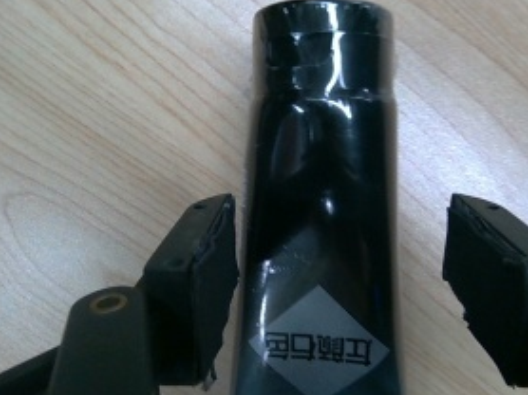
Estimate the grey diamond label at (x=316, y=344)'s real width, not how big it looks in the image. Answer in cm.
Looks like 2.6 cm.
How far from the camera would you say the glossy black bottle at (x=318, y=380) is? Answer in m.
The glossy black bottle at (x=318, y=380) sits about 0.108 m away.
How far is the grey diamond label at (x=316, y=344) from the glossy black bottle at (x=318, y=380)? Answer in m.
Close to 0.010 m.
